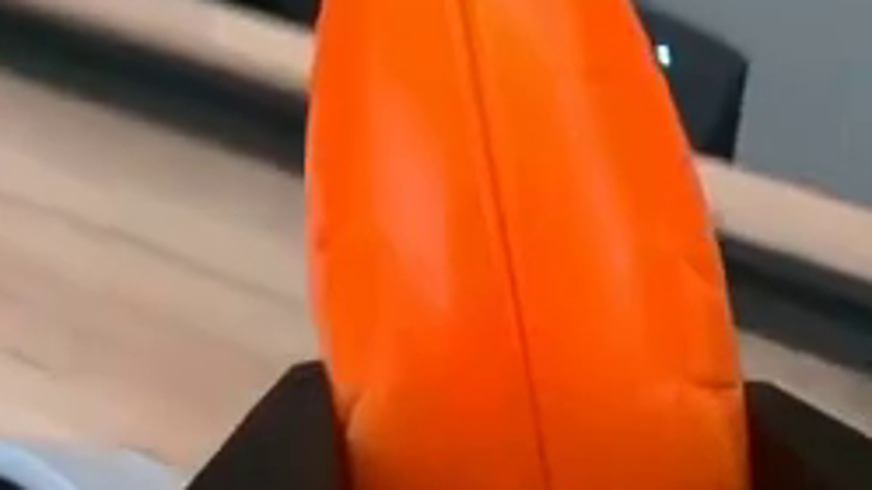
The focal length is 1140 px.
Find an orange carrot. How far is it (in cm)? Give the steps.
Pixel: (520, 229)
Opposite edges: (322, 355), (725, 303)
Apparent span = sqrt((725 - 322)^2 + (355 - 303)^2) = 406 px
Actual span ≈ 3.3 cm
Depth = focal length * actual span / apparent span = 1140 * 3.3 / 406 = 9.3 cm
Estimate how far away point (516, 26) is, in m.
0.091
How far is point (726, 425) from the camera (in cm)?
9.0
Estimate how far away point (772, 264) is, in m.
0.291
